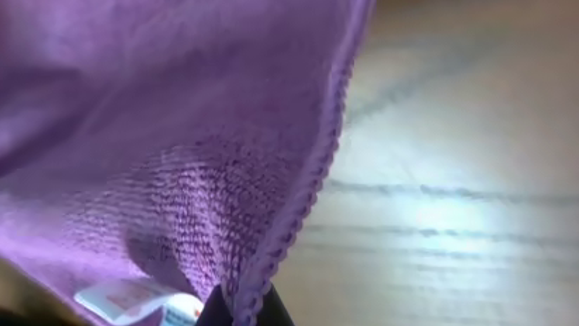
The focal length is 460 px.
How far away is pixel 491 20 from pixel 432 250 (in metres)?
0.100

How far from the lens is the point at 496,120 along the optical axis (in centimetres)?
17.4

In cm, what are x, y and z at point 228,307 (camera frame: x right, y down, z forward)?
(-1.1, 2.5, 7.9)

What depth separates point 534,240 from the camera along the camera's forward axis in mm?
189

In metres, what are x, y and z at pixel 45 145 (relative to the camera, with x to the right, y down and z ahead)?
(-0.129, -0.009, 0.227)

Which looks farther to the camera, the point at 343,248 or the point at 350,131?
the point at 343,248

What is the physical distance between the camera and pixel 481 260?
20.2cm

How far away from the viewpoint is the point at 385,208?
0.211 meters

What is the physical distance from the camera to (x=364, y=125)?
19.7 cm

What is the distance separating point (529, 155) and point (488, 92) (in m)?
0.028

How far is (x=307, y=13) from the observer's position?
0.564ft

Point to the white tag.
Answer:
[134,301]

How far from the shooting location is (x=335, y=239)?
231mm

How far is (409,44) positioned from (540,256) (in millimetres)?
98

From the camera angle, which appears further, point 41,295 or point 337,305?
point 41,295

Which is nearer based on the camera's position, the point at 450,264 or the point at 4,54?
the point at 450,264

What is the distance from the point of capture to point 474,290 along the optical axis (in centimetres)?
21.0

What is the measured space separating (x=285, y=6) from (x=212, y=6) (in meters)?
0.036
